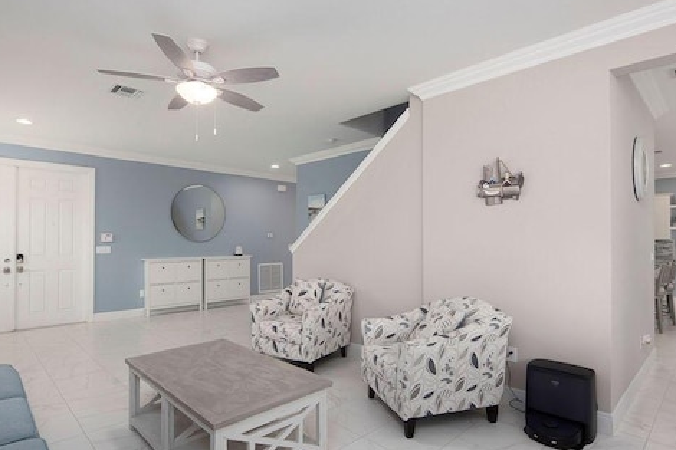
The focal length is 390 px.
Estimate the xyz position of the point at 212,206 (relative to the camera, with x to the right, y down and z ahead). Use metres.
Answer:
(-2.33, -0.33, 7.17)

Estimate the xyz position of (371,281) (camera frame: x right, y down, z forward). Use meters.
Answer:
(0.35, 0.59, 4.05)

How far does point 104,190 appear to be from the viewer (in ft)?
19.3

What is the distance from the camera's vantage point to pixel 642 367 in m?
3.51

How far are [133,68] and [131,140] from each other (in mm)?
2536

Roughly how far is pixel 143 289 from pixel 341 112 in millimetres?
4367

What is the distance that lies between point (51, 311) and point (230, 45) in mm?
4877

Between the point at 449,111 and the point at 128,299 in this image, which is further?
the point at 128,299

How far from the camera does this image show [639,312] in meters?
3.35

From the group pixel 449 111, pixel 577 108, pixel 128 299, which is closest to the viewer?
pixel 577 108

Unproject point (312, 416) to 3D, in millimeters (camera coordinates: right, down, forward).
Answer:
(-182, 1375, 2720)

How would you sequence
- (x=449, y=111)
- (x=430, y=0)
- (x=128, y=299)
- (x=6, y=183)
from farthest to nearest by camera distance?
1. (x=128, y=299)
2. (x=6, y=183)
3. (x=449, y=111)
4. (x=430, y=0)

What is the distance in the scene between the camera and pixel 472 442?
7.95ft

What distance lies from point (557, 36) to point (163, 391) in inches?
132

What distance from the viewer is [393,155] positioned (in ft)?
12.8

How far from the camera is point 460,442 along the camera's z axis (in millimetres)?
2425

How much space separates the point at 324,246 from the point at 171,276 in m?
3.20

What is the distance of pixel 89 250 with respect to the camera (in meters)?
5.70

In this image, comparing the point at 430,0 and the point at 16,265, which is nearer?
the point at 430,0

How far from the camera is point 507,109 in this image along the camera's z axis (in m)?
3.08

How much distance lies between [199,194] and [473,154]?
522cm

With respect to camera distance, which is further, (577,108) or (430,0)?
(577,108)

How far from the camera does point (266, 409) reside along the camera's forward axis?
6.13 ft
